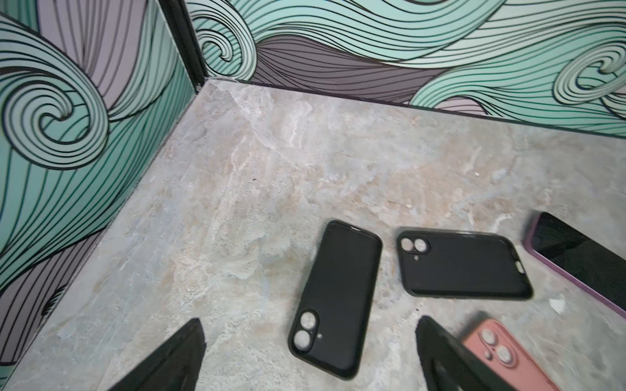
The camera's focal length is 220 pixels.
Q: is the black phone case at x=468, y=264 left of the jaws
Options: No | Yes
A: No
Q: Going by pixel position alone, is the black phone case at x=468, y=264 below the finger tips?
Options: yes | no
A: no
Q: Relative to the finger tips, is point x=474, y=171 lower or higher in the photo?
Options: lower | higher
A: higher
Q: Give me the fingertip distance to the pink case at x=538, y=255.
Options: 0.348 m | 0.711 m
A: 0.348 m
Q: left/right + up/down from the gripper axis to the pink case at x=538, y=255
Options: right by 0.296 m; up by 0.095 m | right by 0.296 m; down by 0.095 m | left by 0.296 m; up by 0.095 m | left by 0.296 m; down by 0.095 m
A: right by 0.296 m; down by 0.095 m
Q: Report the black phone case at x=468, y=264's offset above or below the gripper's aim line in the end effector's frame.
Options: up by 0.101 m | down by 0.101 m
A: down by 0.101 m
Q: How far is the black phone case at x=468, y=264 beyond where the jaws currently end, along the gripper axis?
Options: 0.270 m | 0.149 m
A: 0.149 m
